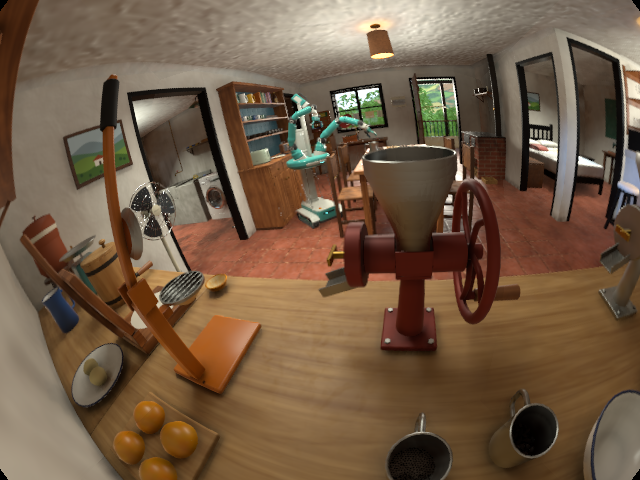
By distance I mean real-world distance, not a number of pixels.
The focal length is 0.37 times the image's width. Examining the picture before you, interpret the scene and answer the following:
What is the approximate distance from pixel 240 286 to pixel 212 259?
2426 mm

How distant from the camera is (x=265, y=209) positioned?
3.08 m

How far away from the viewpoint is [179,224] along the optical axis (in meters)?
4.58

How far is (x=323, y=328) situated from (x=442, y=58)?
5053 millimetres

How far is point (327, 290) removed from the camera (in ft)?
1.21

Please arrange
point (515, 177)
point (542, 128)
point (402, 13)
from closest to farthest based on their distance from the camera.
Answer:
1. point (402, 13)
2. point (515, 177)
3. point (542, 128)

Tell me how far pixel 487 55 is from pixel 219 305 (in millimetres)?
4946

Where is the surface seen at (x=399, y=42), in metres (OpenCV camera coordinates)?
(1.119, -2.779, 2.388)

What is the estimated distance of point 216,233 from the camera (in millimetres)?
3573

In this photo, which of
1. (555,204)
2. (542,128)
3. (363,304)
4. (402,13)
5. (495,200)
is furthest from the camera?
(542,128)

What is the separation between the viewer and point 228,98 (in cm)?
241.2

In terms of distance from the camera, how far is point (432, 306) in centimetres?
43.2

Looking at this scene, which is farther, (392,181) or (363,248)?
(363,248)

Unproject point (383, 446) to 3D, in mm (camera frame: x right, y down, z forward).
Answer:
(85, 276, 224)

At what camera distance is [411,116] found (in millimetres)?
4499

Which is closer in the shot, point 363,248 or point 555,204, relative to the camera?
point 363,248

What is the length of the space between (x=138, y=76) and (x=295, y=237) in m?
2.50

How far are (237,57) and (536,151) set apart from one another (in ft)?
17.09

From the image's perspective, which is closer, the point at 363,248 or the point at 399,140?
the point at 363,248

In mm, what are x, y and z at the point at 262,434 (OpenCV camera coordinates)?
(-86, 292, 265)

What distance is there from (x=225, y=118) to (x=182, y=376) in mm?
2983

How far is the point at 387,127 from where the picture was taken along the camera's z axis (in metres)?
4.78

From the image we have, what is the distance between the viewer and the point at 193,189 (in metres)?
3.98
